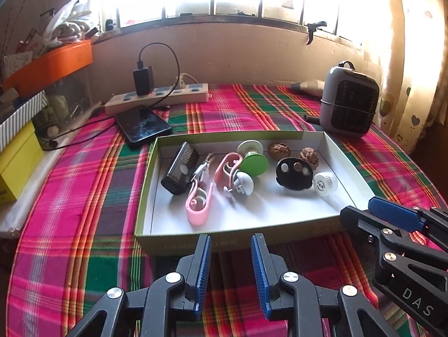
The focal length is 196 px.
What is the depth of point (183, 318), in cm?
6.5
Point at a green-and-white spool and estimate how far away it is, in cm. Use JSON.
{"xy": [252, 163], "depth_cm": 22.2}
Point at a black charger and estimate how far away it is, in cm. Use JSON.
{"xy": [143, 81], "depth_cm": 36.7}
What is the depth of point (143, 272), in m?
0.151
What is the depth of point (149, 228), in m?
0.171
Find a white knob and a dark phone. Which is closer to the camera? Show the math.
White knob: at (243, 182), depth: about 20.0 cm
Dark phone: at (141, 123), depth: about 31.5 cm
Comparison: 20.0 < 31.5
Closer to the camera: white knob
